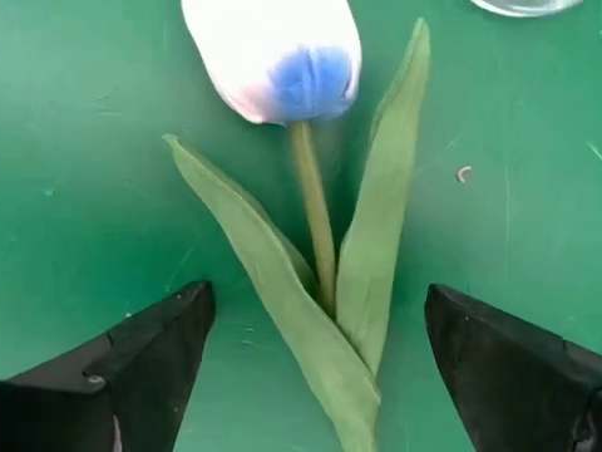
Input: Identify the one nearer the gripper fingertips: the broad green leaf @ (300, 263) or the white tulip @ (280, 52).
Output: broad green leaf
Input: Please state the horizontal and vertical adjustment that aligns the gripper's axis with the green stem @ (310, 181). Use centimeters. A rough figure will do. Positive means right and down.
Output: +0, -3
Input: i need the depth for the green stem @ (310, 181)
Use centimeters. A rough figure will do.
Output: 10
